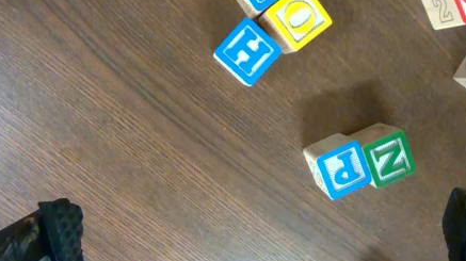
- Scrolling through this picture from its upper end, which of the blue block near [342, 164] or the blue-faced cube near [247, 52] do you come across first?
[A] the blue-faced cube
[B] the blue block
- A
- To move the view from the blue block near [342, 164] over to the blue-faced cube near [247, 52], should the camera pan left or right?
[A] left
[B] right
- A
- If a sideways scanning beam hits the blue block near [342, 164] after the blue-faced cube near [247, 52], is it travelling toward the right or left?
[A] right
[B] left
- A
